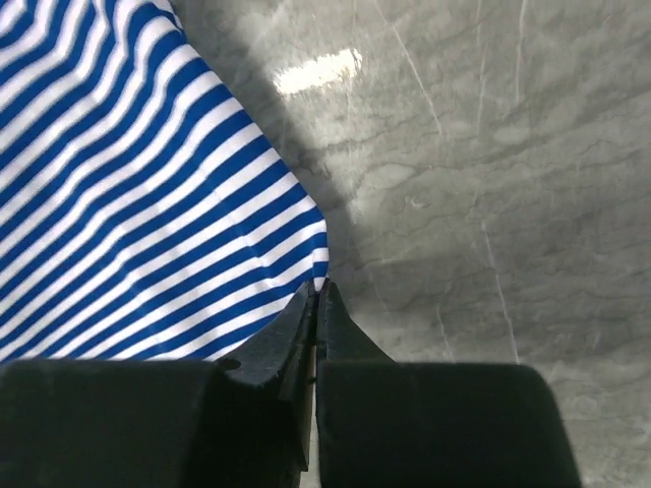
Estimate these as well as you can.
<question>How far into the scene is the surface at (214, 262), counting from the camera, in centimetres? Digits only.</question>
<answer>15.7</answer>
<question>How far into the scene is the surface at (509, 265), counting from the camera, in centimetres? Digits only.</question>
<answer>13.3</answer>
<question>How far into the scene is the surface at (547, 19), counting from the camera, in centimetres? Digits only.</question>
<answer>10.7</answer>
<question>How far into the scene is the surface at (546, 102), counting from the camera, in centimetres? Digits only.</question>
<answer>11.4</answer>
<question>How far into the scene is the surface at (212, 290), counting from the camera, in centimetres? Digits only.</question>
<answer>16.1</answer>
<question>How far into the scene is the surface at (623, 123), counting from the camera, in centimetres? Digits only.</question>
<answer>11.0</answer>
